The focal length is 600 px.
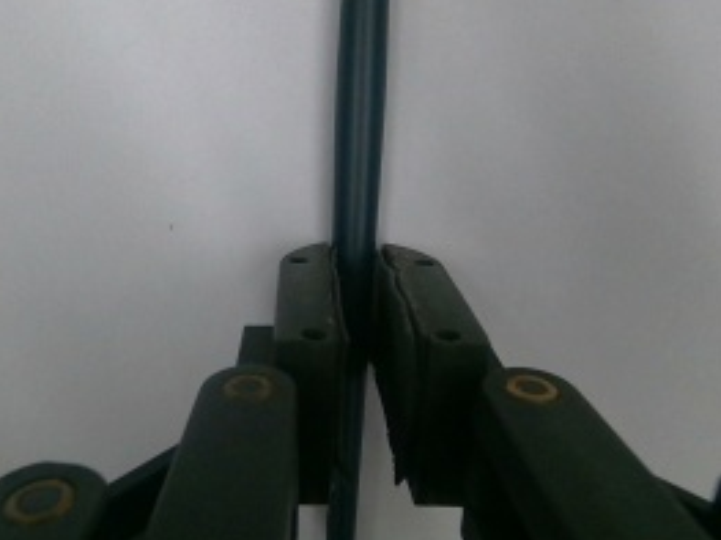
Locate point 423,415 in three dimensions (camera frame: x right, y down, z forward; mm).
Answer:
(7, 17, 72)

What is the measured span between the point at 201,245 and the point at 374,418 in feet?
0.139

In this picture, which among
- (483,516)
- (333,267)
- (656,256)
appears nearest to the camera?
(483,516)

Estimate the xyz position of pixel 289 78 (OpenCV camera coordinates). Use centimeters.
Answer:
(-1.2, -3.2, 10.0)

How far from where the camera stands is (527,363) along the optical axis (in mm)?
112

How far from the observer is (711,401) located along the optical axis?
117 mm

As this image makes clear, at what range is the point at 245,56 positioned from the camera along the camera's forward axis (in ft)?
0.325

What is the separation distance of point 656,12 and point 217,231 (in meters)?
0.082

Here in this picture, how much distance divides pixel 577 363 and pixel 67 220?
95 mm

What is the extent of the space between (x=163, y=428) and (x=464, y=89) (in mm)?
81

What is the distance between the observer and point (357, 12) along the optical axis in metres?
0.087

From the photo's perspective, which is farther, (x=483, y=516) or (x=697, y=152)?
(x=697, y=152)

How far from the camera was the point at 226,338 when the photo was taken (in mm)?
106

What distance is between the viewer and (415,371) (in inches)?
2.82

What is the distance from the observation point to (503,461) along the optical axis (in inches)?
2.40

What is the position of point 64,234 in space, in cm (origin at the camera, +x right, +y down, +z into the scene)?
(-5.2, -0.6, 10.1)

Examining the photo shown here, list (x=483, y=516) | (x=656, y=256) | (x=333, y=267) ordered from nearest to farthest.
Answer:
(x=483, y=516) < (x=333, y=267) < (x=656, y=256)

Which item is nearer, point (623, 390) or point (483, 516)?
point (483, 516)

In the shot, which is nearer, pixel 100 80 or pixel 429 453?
pixel 429 453

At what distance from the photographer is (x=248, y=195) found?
0.103 metres

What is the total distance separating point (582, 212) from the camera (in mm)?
109

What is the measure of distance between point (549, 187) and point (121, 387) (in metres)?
0.085

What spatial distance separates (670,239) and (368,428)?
63 millimetres
